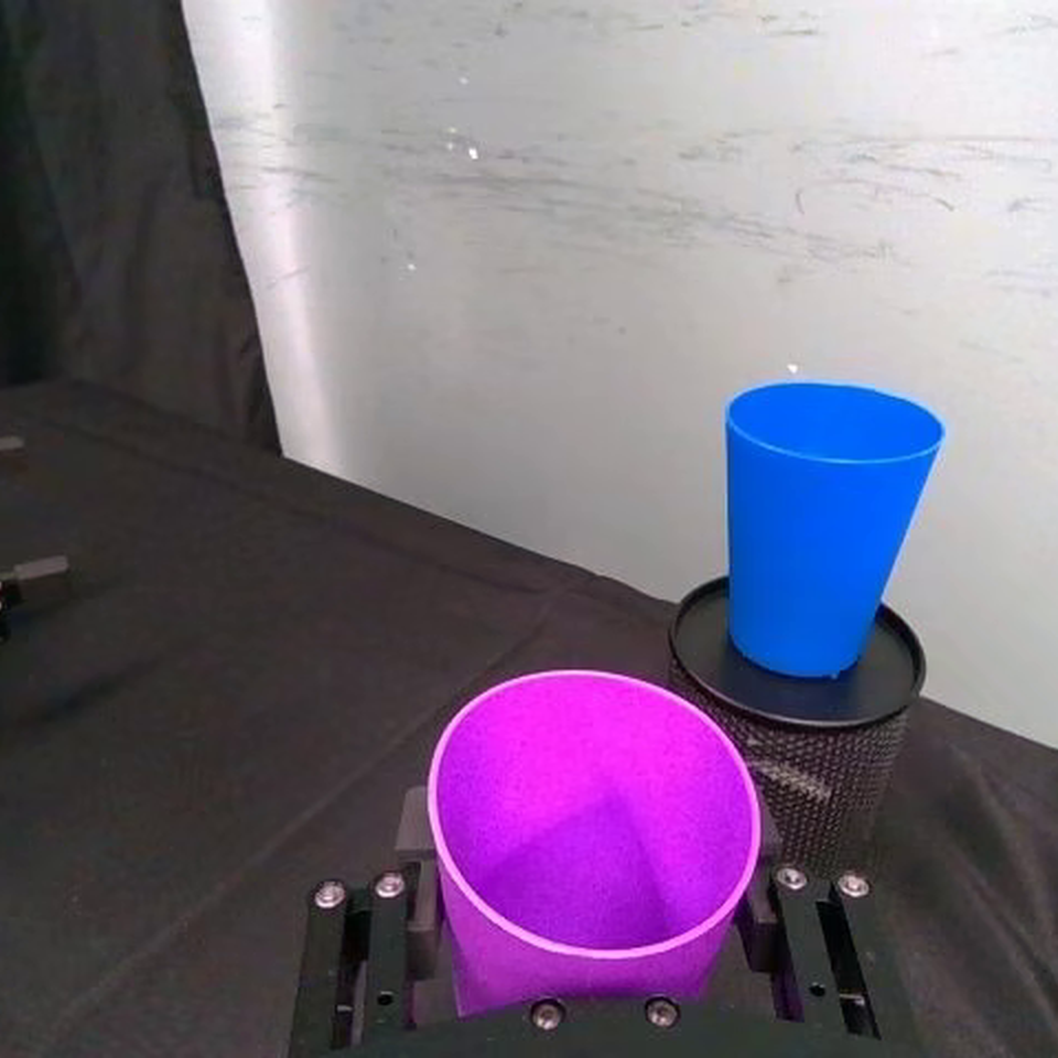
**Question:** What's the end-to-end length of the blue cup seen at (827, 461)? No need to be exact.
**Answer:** approx. 4 in

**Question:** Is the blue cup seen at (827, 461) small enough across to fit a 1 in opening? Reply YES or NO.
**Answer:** NO

